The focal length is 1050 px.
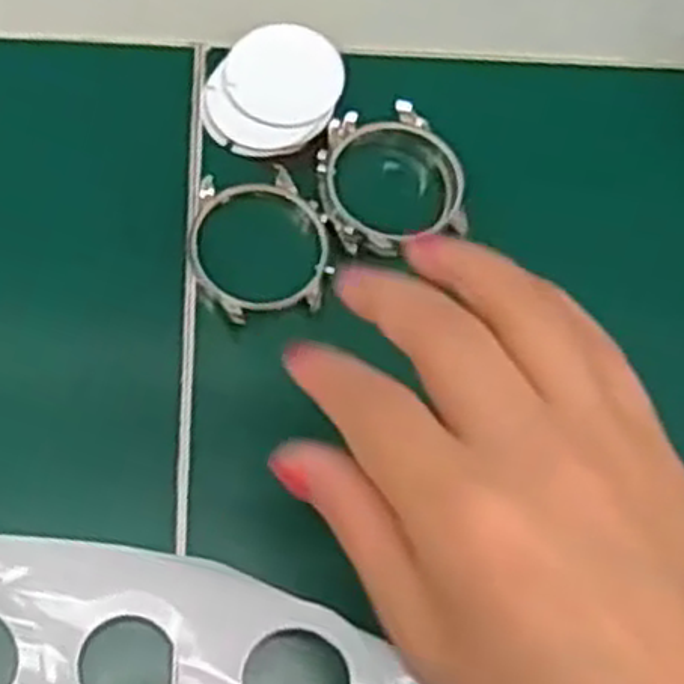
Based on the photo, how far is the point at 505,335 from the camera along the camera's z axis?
25.4 centimetres

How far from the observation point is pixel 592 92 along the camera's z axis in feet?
1.371

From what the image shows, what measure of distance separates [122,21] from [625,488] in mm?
284

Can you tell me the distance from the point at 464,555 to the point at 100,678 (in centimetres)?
12.5

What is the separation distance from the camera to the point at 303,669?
0.292 metres

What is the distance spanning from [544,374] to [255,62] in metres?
0.178

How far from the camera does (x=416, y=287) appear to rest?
0.271 metres

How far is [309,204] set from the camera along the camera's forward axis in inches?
13.95

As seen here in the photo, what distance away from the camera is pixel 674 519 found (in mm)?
239

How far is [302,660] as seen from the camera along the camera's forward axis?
0.293 m

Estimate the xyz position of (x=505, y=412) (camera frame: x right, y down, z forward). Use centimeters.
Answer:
(3.5, 1.5, 24.1)

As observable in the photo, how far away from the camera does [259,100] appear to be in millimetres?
366

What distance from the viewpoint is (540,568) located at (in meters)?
0.216

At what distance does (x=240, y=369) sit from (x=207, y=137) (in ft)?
0.285

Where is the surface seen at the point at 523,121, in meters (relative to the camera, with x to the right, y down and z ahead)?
(0.070, -0.088, 0.428)

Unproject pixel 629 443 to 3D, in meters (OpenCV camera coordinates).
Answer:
(0.061, 0.022, 0.242)
